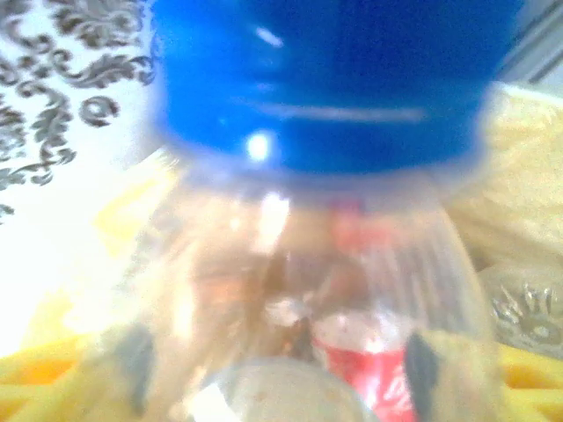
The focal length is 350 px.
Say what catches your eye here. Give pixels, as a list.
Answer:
- clear blue-capped bottle (325,79)

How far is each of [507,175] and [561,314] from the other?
0.230 ft

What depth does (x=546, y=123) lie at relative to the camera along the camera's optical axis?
0.338 ft

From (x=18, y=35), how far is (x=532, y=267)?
22.1 cm

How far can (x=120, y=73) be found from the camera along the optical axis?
127 mm

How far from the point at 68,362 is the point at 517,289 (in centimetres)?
18.0

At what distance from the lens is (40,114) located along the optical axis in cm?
11.9

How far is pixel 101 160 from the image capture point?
0.15 m

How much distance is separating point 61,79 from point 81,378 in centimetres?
9.9

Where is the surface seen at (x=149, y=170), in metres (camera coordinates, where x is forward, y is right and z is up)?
(0.133, -0.048, 0.017)

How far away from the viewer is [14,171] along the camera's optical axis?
0.13 meters

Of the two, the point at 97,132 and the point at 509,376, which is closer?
the point at 509,376

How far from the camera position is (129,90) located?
0.14 metres

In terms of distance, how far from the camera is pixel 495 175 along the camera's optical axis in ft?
0.45

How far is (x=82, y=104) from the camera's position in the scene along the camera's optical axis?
0.415ft

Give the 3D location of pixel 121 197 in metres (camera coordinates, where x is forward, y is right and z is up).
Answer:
(0.134, -0.060, 0.006)

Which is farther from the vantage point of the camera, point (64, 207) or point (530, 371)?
point (64, 207)

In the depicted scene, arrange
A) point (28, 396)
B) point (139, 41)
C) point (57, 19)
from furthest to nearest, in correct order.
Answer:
1. point (139, 41)
2. point (57, 19)
3. point (28, 396)
